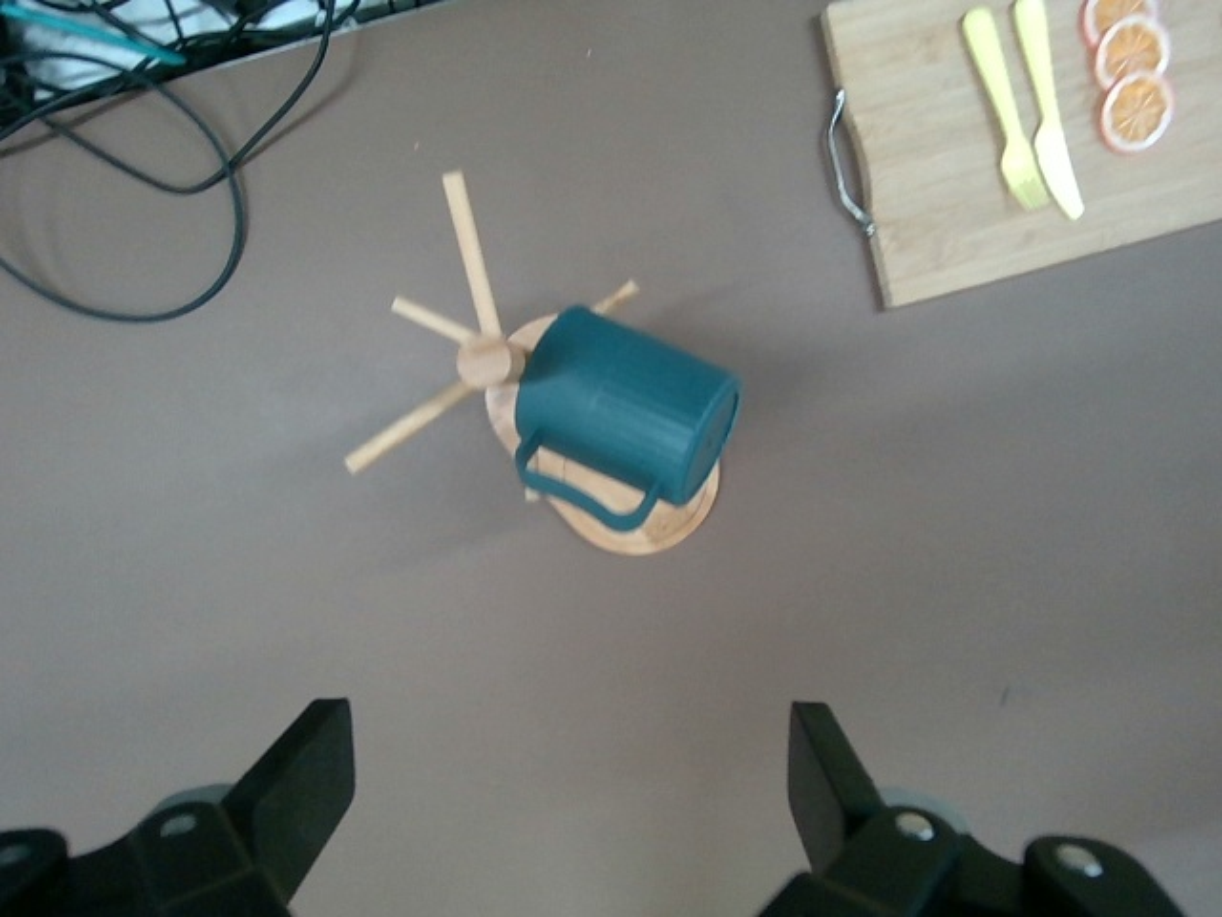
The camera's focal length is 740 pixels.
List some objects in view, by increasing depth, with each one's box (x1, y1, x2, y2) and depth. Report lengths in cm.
- teal mug: [516, 306, 741, 531]; 36.6 cm
- orange slice: [1094, 15, 1170, 90]; 57.1 cm
- orange slice: [1100, 73, 1174, 153]; 57.9 cm
- wooden cutting board: [823, 0, 1222, 308]; 58.1 cm
- yellow knife: [1014, 0, 1085, 220]; 58.2 cm
- yellow fork: [962, 8, 1048, 210]; 58.2 cm

